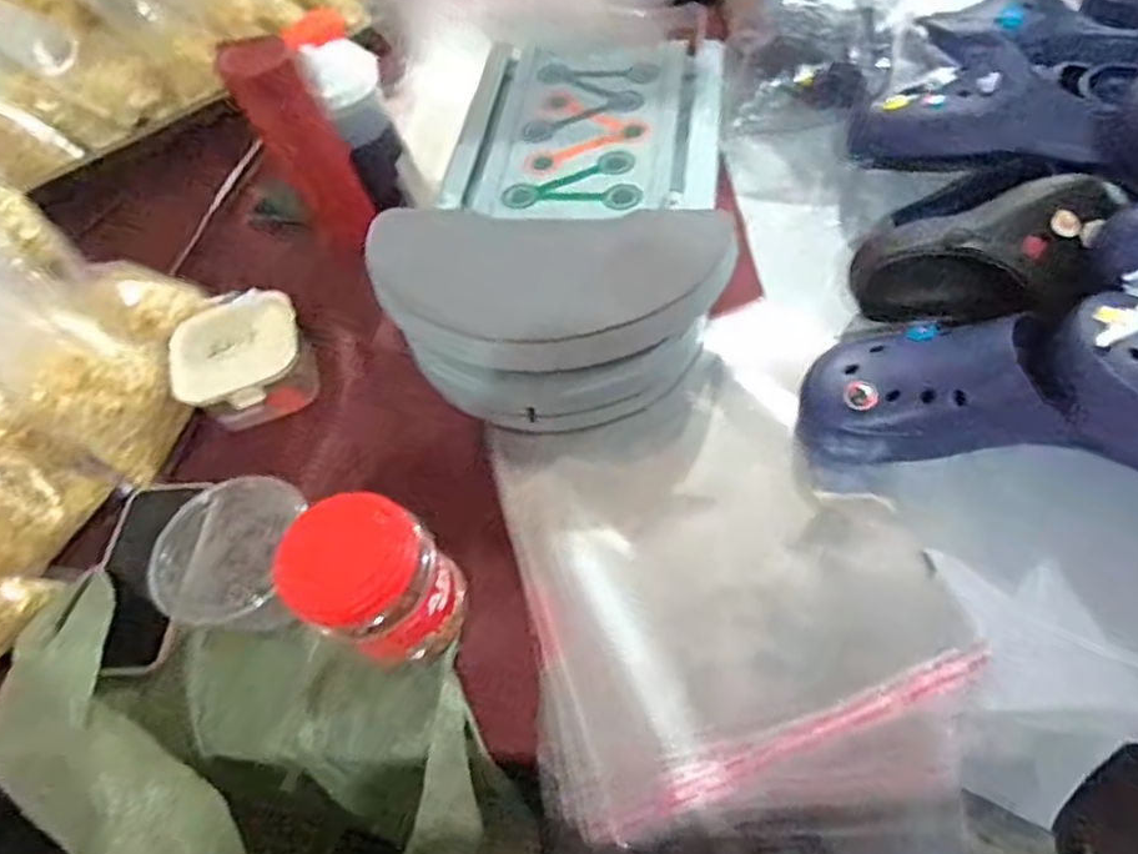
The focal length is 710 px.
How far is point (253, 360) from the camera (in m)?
0.652
